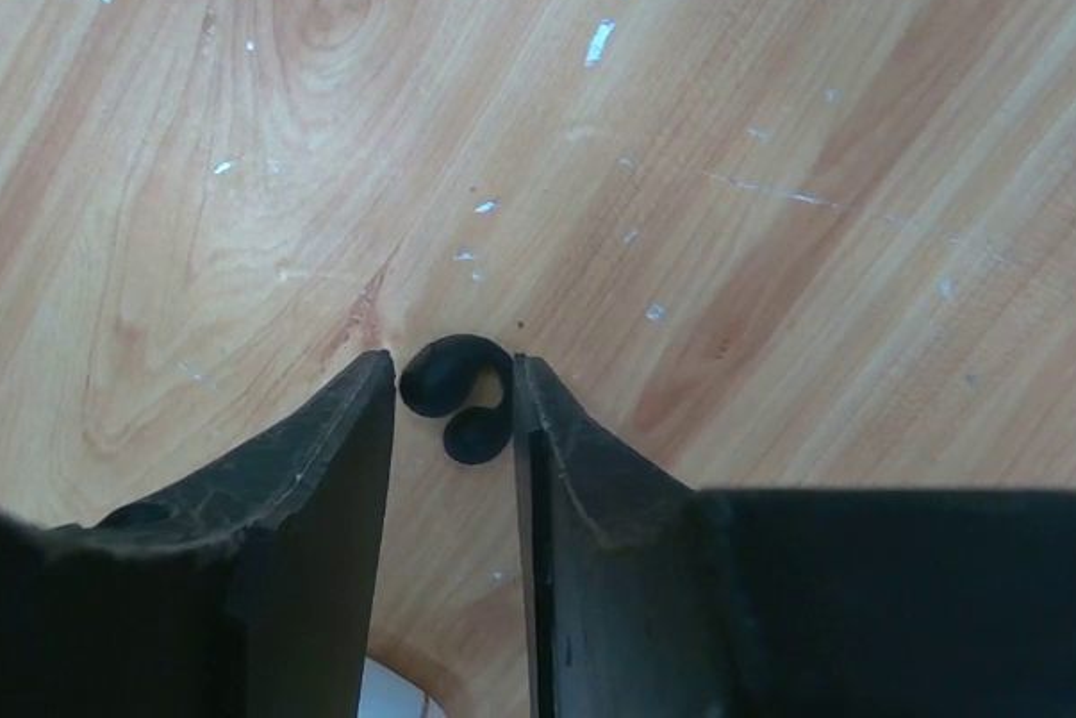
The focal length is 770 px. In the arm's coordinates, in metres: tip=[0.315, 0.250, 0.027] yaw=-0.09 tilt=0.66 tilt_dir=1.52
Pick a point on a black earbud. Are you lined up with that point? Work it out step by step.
Black earbud: pixel (441, 374)
Where the gripper would land if it went straight down: (452, 364)
Error right in the image ≈ -0.002 m
Error up in the image ≈ -0.002 m
Image right, in the arm's axes = (cos(yaw), sin(yaw)) = (cos(-0.09), sin(-0.09)) = (0.996, -0.090)
Image up, in the arm's axes = (-sin(yaw), cos(yaw)) = (0.090, 0.996)
Move = error right × image right + error up × image up = -0.002 × (0.996, -0.090) + (-0.002) × (0.090, 0.996) = (-0.002, -0.002) m
New position = tip + move = (0.315, 0.250) + (-0.002, -0.002) = (0.313, 0.248) m
Length of the move = √((-0.002)² + (-0.002)²) = 0.003 m
Lined up (within 0.02 m)? 0.003 < 0.02, so yes
